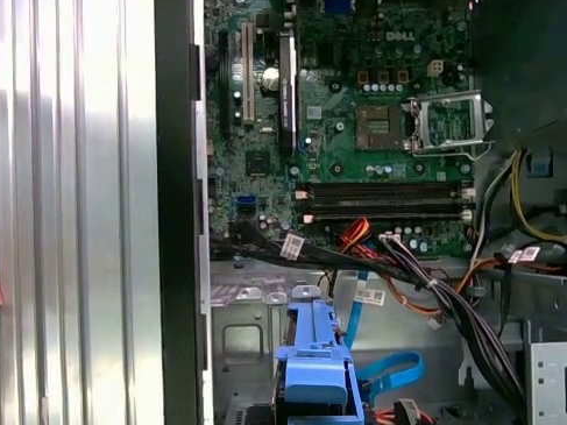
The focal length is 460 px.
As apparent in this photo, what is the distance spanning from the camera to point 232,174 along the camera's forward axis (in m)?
0.414

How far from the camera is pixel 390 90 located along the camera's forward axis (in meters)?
0.422

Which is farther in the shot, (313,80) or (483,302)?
(313,80)

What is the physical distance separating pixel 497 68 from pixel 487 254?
6.44 inches

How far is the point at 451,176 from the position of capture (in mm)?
423

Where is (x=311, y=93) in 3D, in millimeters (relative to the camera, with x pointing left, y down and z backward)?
(-25, -106, -423)

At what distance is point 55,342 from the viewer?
41.5 centimetres

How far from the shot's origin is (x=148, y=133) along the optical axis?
432 millimetres

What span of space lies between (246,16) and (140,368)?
332 mm

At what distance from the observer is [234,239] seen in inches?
15.13

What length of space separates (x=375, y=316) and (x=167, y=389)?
9.23 inches

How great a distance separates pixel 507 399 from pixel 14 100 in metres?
0.476

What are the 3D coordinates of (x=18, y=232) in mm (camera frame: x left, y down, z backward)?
(243, 18, -421)

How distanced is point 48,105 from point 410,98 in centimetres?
33.1

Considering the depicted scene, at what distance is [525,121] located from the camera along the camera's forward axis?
13.90 inches

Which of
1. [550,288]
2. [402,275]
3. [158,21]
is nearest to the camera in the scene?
[158,21]

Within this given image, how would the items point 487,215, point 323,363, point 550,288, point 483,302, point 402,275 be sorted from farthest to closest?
point 487,215, point 483,302, point 402,275, point 550,288, point 323,363

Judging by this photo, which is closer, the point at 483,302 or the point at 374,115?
the point at 483,302

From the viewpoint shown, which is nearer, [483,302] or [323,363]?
[323,363]

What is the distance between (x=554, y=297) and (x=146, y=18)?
41.3 cm

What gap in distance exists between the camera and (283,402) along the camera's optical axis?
0.128 meters

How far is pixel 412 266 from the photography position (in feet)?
1.173

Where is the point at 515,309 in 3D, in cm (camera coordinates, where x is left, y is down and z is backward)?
(-17.8, 7.4, -34.8)
